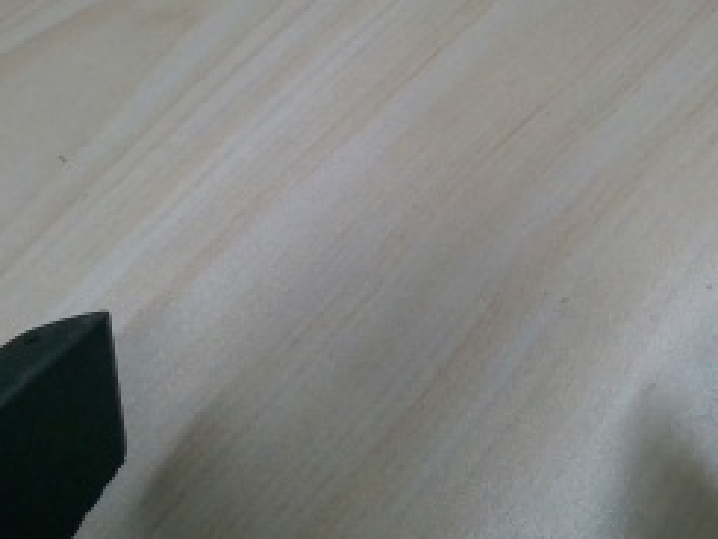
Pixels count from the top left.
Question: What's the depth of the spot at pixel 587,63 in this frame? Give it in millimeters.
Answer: 138

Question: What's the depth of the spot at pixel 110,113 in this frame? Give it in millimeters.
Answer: 137

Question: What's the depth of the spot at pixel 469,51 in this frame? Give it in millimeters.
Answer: 141

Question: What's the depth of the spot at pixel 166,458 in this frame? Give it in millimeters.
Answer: 105

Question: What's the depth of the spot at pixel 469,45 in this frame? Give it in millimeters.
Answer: 141

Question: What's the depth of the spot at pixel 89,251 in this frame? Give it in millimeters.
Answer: 123

